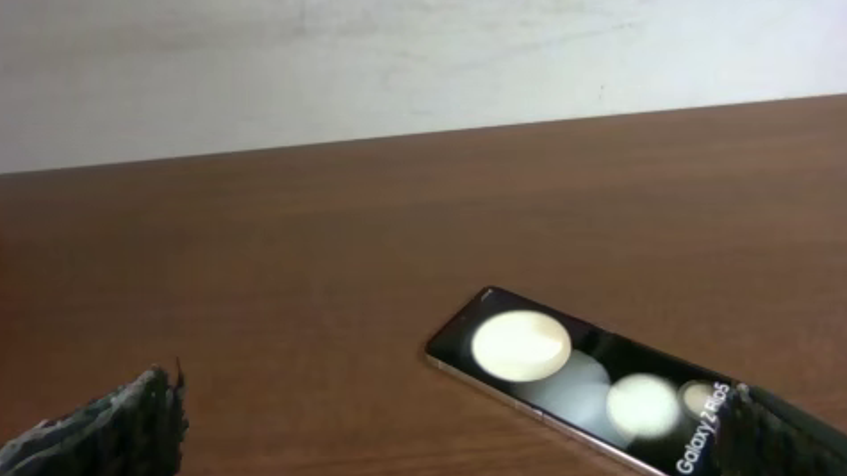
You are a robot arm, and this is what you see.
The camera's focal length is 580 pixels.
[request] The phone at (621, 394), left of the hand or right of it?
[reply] Right.
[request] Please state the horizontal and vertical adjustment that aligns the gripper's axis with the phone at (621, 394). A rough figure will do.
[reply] Right: 8 cm, down: 15 cm.
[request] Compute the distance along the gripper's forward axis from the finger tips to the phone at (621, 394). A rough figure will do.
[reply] Approximately 16 cm.
